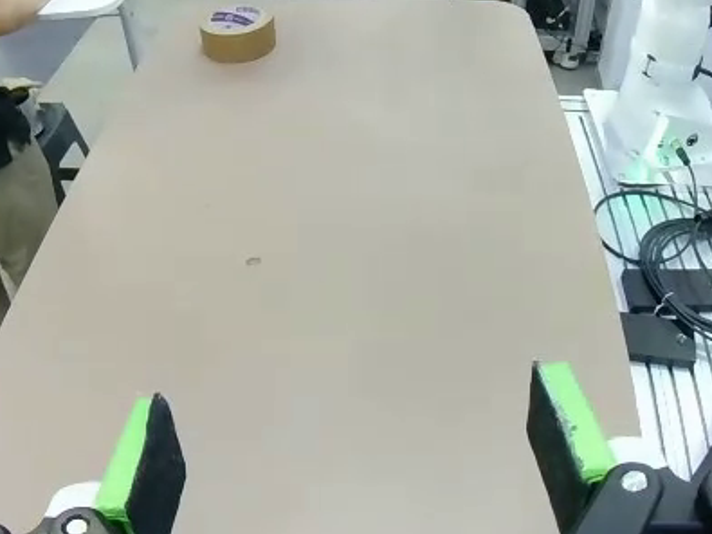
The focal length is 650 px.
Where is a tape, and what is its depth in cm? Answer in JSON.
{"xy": [237, 33], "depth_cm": 89.5}
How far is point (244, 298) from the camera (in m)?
0.613
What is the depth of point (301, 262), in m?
0.640
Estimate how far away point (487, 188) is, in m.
0.696
